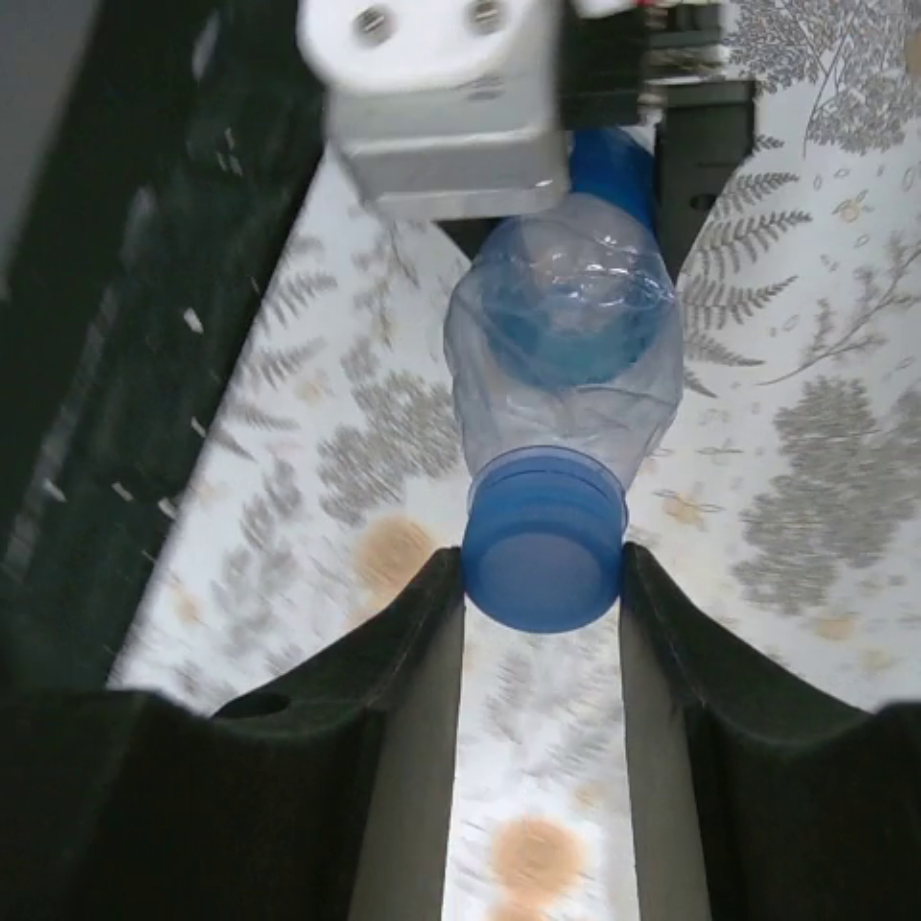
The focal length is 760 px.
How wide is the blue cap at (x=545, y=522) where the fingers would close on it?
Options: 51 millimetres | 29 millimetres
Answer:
29 millimetres
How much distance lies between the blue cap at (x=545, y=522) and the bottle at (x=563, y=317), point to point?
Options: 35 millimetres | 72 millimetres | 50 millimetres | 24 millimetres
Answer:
72 millimetres
